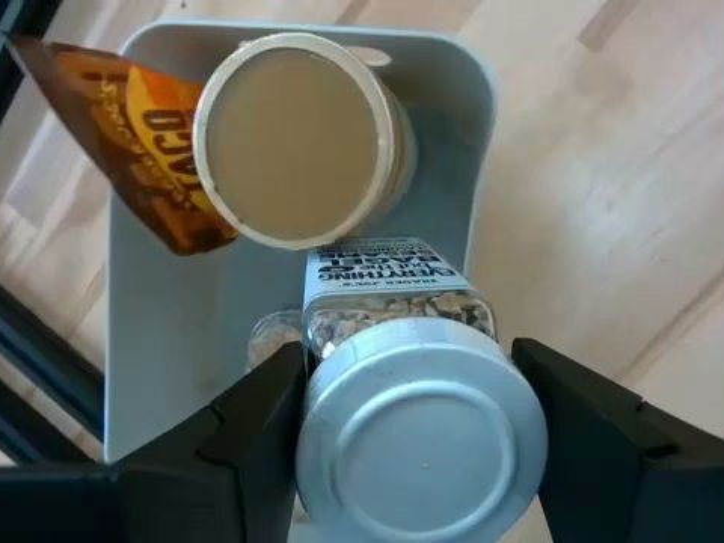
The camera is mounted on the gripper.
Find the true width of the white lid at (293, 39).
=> ~5.8 cm
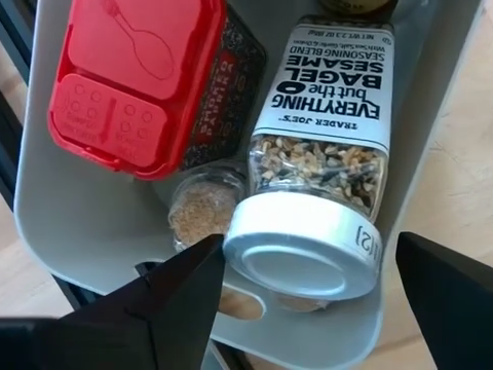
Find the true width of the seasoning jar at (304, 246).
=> ~4.1 cm
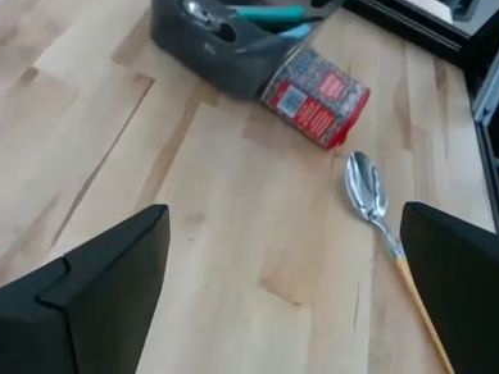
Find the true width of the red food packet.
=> ~8.2 cm
